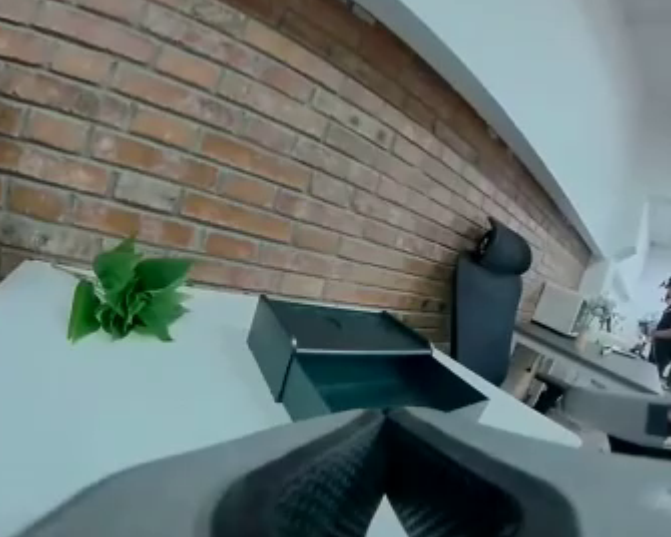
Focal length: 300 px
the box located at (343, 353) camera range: 35.6 cm
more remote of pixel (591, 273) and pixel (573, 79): pixel (591, 273)
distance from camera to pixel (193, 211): 54.8 cm
